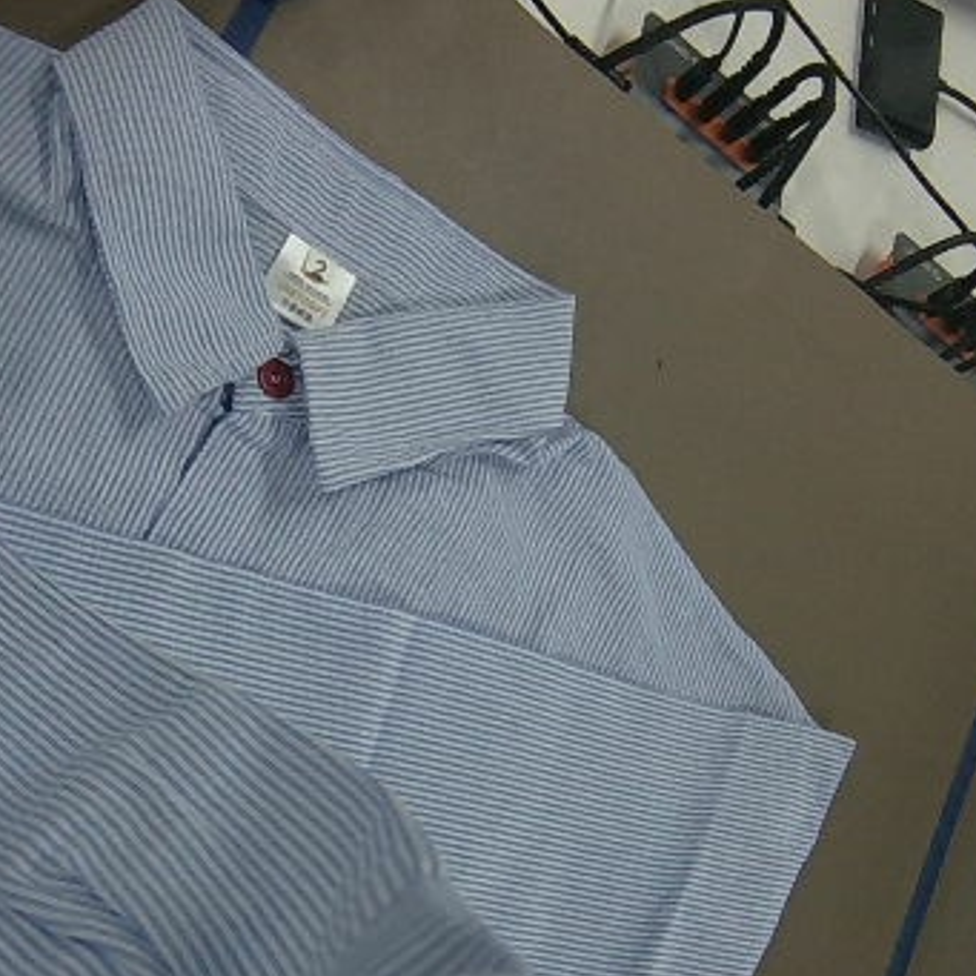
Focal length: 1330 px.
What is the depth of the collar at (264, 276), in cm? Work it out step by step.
Physical size ≈ 15.4 cm
Opposite edges: (76, 135), (481, 440)
Size in the image = √((481 - 76)² + (440 - 135)²) = 507 px
Depth = focal length · physical size / size in the image = 1330 · 15.4 / 507 = 40.4 cm
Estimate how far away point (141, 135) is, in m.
0.380
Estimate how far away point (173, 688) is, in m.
0.342
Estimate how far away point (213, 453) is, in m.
0.402
